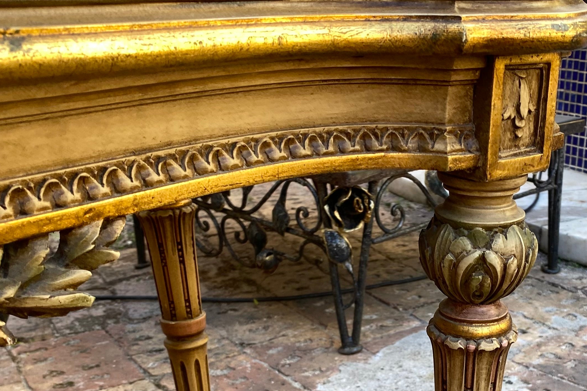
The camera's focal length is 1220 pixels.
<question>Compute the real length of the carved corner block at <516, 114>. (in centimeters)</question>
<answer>I'd put the carved corner block at <516, 114> at 9.5 centimeters.</answer>
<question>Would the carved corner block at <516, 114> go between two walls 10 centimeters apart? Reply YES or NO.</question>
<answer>YES</answer>
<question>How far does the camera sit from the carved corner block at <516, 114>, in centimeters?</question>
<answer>92.9 centimeters.</answer>
